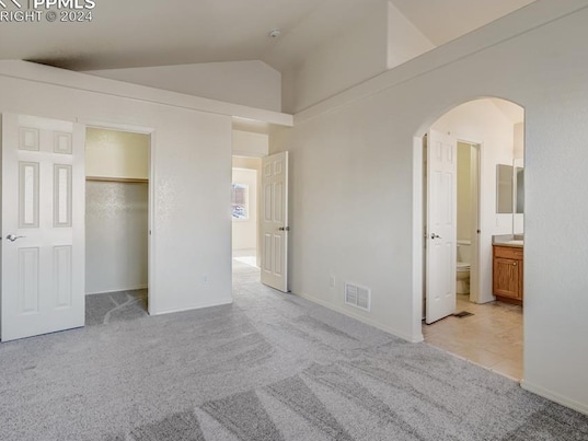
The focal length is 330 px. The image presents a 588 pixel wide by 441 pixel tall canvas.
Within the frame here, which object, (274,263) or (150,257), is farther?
(274,263)

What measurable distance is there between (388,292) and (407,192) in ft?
3.51

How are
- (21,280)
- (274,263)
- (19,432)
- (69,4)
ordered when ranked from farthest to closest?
(274,263)
(21,280)
(69,4)
(19,432)

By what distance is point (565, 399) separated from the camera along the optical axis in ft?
6.84

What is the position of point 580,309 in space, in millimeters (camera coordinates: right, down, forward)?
(1796, 554, 2018)

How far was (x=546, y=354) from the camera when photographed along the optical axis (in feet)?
7.16

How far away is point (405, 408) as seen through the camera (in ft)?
6.77

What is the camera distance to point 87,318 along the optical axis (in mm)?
3890

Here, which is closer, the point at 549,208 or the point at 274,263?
the point at 549,208

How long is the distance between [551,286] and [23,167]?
452 centimetres

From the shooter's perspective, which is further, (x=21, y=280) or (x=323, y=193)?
(x=323, y=193)

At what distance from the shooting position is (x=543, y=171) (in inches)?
85.8

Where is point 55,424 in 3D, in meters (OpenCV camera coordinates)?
(-1.37, 1.17, 2.00)

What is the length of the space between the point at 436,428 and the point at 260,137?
4.80 metres

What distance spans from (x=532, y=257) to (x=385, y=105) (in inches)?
78.5

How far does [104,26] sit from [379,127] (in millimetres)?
2648

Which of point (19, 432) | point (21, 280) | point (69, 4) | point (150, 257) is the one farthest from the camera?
point (150, 257)

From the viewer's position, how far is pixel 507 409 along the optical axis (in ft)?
6.73

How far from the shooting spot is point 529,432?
6.04 feet

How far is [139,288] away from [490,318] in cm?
493

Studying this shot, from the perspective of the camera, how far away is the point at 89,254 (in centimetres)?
499

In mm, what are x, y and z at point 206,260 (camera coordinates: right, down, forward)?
(-1127, 523, 4399)

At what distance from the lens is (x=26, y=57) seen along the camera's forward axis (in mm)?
3295
